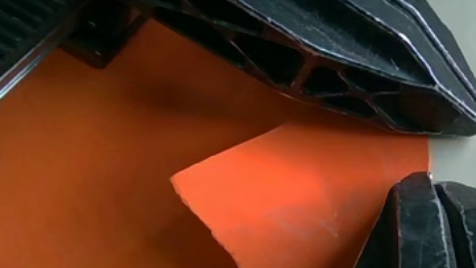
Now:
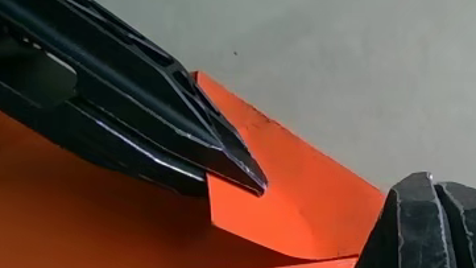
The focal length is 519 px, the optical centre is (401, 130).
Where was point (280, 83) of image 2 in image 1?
hidden
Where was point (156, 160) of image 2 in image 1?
moved
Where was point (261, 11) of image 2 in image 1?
out of view
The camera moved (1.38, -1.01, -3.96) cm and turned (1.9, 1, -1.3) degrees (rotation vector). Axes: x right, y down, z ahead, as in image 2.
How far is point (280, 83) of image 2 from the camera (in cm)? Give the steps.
Same point in image 1: hidden, so can't triangulate
Depth by eye ≈ 16.1 cm
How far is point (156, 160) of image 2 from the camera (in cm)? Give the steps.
Same point in image 1: it moved, so can't triangulate
Depth by eye ≈ 13.4 cm
